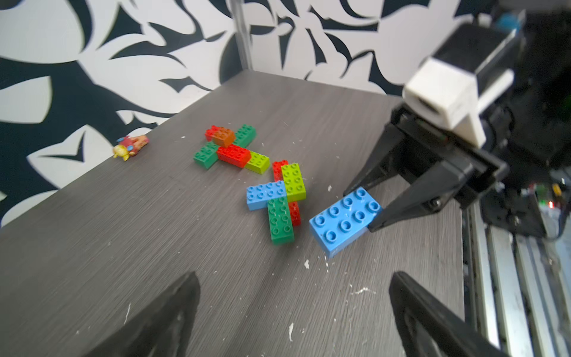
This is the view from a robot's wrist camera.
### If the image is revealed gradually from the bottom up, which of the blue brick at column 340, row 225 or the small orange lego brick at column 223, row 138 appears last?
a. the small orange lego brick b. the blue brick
a. the small orange lego brick

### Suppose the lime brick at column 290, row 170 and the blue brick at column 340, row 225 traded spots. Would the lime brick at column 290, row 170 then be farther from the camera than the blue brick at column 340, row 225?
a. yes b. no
b. no

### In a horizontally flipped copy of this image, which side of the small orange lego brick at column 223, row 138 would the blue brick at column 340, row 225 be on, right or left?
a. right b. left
b. left

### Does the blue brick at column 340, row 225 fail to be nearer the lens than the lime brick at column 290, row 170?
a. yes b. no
b. no

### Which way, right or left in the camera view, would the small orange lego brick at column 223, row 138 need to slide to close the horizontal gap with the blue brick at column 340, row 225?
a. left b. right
b. right

